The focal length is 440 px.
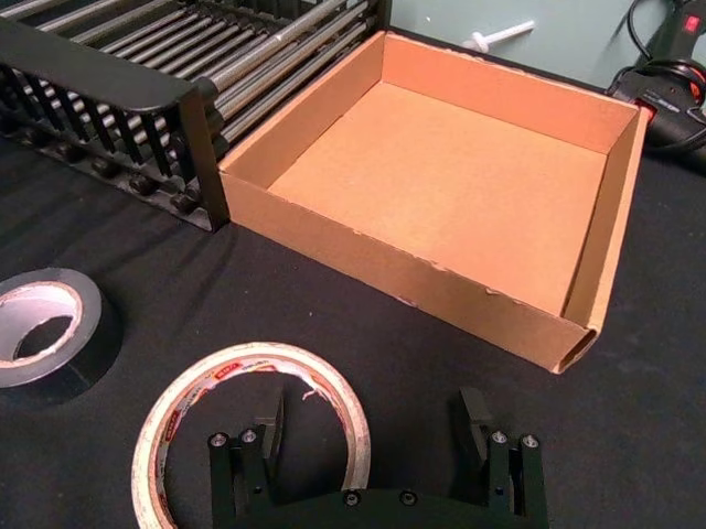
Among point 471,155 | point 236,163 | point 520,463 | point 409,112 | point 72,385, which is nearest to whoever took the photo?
point 520,463

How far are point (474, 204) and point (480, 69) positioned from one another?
11.9 cm

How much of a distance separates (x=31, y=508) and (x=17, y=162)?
0.749ft

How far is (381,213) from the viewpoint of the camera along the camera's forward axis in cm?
26.7

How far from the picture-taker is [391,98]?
1.150ft

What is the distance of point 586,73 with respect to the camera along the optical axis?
1.267 feet

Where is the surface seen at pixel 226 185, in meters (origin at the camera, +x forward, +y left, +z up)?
(0.236, 0.070, 0.046)

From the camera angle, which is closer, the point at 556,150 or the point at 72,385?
the point at 72,385

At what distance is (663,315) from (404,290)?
140 millimetres

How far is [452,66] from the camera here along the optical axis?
33.1cm

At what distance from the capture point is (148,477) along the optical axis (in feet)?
0.525

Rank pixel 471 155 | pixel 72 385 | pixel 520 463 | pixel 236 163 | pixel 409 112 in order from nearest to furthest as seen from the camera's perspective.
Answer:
pixel 520 463
pixel 72 385
pixel 236 163
pixel 471 155
pixel 409 112

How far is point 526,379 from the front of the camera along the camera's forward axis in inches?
7.99

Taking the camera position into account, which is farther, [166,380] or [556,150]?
[556,150]

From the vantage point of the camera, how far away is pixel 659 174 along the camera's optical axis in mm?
303

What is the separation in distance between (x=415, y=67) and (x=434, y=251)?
180 millimetres

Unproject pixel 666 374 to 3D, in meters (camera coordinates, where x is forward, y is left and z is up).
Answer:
(0.207, -0.150, -0.050)

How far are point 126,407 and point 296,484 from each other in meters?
0.082

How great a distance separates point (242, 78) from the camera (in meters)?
0.237

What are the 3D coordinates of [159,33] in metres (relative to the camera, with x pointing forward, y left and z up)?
(0.379, 0.173, 0.210)

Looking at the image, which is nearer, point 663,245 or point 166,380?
point 166,380

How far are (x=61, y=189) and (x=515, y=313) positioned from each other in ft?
0.912

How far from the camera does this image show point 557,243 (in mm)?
258
